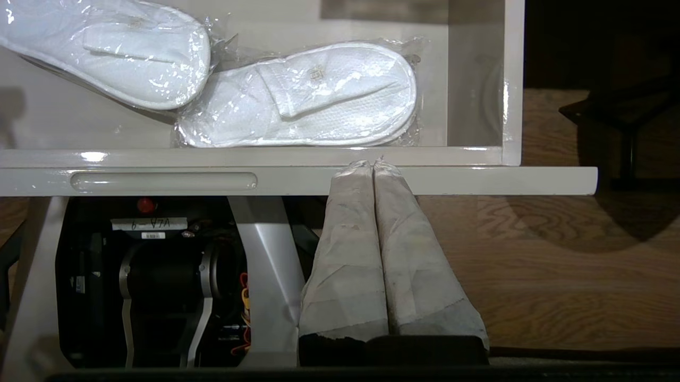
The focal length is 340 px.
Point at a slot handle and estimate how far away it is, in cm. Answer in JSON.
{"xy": [162, 182], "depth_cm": 21.3}
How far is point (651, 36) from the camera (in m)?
0.781
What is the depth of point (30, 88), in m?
0.405
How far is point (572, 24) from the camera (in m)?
0.777
